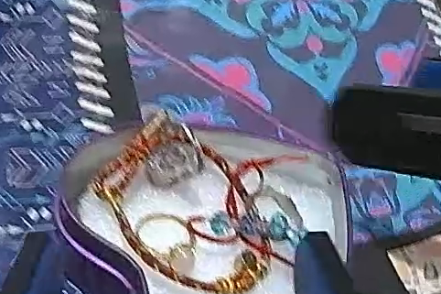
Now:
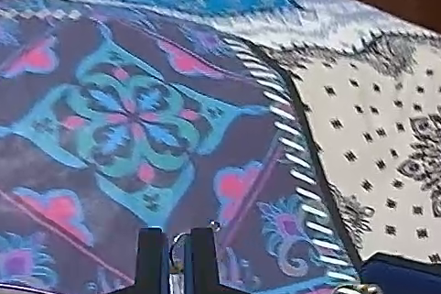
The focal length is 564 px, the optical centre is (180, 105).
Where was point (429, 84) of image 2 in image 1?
out of view
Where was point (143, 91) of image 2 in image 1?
out of view
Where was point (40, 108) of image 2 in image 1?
out of view
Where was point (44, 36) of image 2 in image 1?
out of view
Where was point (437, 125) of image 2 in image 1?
out of view
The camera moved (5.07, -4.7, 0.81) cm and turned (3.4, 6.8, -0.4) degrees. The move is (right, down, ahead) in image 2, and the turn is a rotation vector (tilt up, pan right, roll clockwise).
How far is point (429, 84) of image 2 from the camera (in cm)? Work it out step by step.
Match in image 1: out of view, so can't triangulate
Depth: about 37.1 cm
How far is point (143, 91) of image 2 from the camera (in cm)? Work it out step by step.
Match in image 1: out of view, so can't triangulate
Depth: about 30.6 cm
